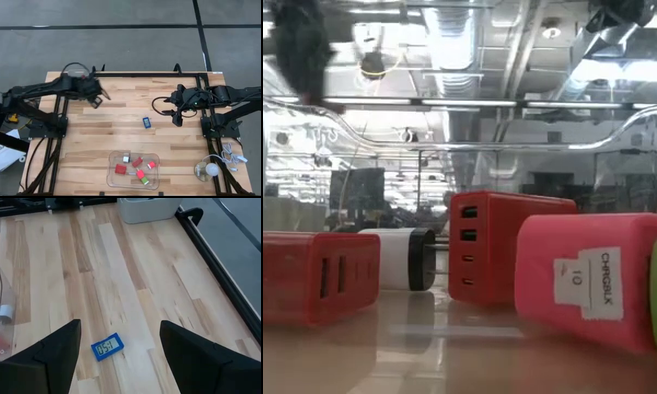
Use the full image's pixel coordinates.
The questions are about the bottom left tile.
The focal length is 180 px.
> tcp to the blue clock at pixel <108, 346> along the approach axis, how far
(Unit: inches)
8.4
